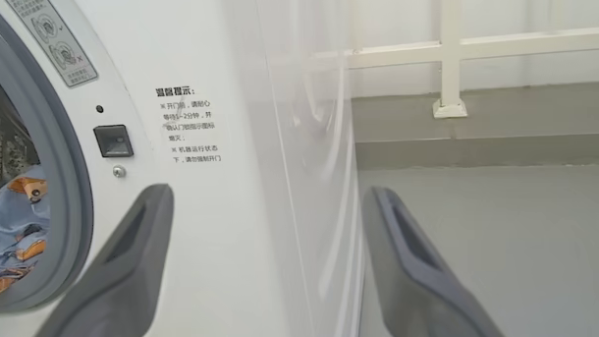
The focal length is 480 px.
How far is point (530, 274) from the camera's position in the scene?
823mm

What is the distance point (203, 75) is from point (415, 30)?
1.046 meters

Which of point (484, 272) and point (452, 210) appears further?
point (452, 210)

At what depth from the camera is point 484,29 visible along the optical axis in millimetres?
1175

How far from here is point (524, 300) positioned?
77.7 centimetres

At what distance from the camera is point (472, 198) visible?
1.059 m

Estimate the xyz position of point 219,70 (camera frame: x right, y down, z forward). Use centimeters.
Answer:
(-4.2, -5.1, 24.9)

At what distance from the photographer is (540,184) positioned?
3.493 ft

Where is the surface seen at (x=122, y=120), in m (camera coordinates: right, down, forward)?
(-0.112, -0.030, 0.298)

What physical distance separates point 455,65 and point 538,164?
0.299m

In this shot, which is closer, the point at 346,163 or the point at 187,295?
the point at 187,295

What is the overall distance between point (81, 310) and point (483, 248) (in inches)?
36.24

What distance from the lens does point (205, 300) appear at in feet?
1.086

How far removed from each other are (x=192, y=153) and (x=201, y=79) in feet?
0.153

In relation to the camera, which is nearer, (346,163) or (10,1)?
(10,1)

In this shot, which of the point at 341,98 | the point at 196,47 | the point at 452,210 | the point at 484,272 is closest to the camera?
the point at 196,47

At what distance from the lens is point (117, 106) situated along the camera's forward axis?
0.294m

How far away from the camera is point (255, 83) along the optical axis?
10.83 inches

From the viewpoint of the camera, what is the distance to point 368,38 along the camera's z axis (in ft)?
4.051

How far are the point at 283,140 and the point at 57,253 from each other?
0.205m

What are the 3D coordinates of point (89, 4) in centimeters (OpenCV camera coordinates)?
(-11.1, -8.7, 24.5)

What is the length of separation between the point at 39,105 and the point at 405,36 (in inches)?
41.17

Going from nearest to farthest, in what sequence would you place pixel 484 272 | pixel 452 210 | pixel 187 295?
pixel 187 295 < pixel 484 272 < pixel 452 210
